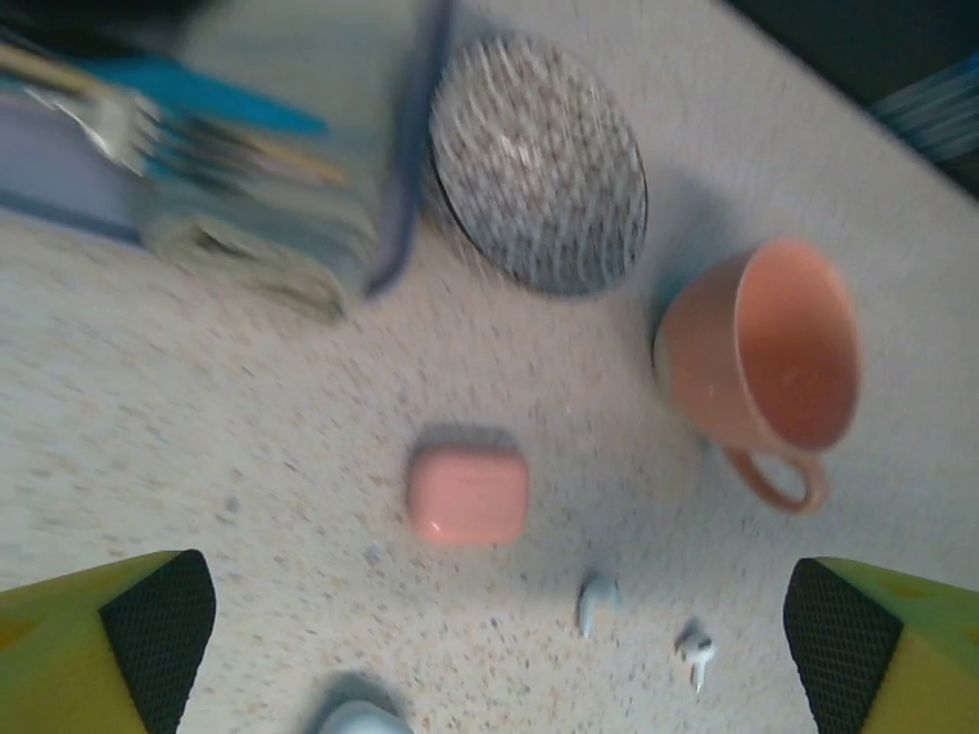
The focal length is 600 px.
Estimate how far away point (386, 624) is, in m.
0.261
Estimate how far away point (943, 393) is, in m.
0.559
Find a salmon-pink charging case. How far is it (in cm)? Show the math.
Location: (467, 493)
Edge pixels: (468, 448), (468, 543)
Size in the image = 543 − 448 = 95 px
True size ≈ 4.3 cm
Depth = focal length × true size / size in the image = 600 × 4.3 / 95 = 27.2 cm
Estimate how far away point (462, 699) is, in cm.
27.5
